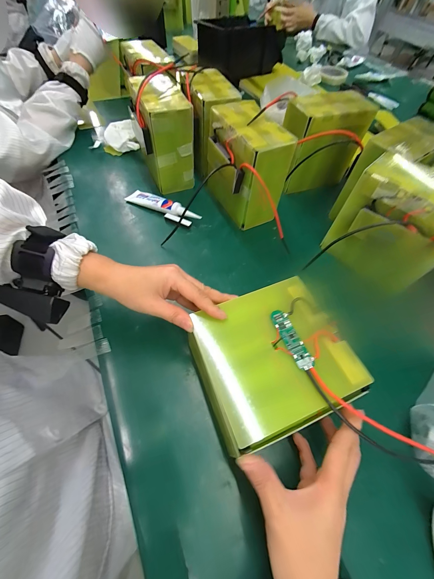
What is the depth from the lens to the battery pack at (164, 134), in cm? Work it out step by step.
Edges: (158, 74), (171, 193)
True span across the view ≈ 22.5 cm
Apparent span = √((171 − 158)² + (193 − 74)²) = 120 px
Focal length ≈ 240 px
Distance = focal length × true span / apparent span = 240 × 22.5 / 120 = 45.0 cm
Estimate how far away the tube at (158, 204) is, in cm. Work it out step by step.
Edges: (129, 195), (201, 218)
True span across the view ≈ 14.2 cm
Apparent span = √((201 − 129)² + (218 − 195)²) = 76 px
Distance = focal length × true span / apparent span = 240 × 14.2 / 76 = 44.8 cm
